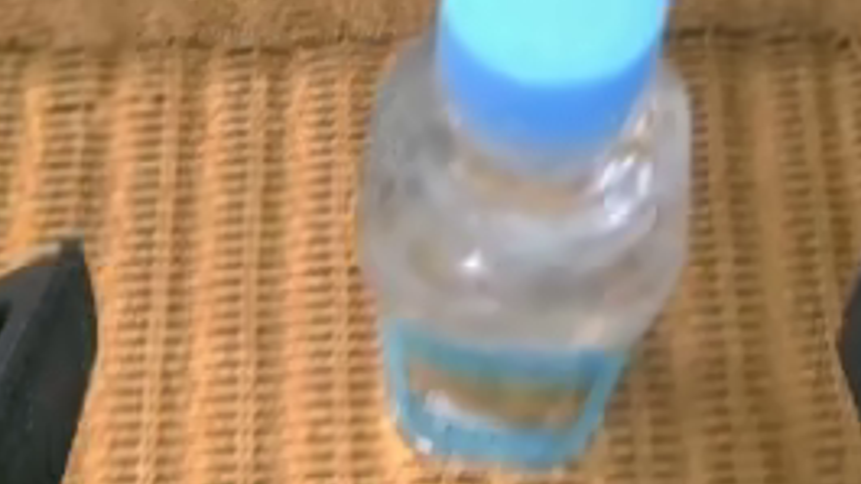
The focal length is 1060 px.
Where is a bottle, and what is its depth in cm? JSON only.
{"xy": [531, 131], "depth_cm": 15.1}
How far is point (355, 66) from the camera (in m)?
0.352
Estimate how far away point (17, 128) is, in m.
0.347
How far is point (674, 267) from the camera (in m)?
0.189
